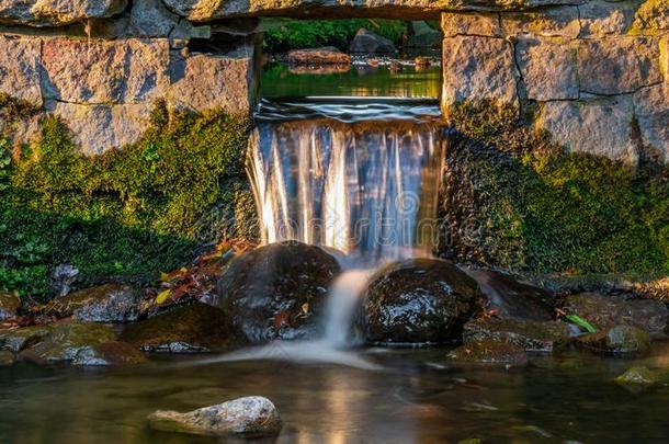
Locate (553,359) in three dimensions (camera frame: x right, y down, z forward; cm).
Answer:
(147, 92, 801)

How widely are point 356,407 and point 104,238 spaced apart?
11.2ft

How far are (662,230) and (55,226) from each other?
15.9 feet

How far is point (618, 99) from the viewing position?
9.48 m

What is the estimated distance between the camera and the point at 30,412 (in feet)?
22.0

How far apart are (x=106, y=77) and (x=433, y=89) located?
5.85 metres

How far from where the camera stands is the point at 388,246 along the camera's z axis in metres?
9.54

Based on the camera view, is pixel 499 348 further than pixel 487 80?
No

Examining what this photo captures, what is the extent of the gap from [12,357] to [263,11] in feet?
10.7

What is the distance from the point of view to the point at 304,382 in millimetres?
7422

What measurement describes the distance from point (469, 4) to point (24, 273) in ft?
13.3

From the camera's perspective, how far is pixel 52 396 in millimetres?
7055

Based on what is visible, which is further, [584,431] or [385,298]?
[385,298]

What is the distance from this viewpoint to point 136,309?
29.8 ft

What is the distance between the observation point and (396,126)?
9.59 m

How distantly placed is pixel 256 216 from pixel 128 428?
3450 millimetres

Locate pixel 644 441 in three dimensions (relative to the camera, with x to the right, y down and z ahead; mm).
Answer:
(1605, 1136, 6184)

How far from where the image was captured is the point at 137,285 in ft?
30.8

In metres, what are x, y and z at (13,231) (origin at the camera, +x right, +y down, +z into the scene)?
(-2.53, 0.08, 9.40)

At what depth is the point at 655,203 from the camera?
9.59 meters

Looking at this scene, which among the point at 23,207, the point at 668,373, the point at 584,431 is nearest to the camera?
the point at 584,431

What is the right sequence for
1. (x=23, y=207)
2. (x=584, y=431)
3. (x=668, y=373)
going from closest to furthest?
(x=584, y=431), (x=668, y=373), (x=23, y=207)
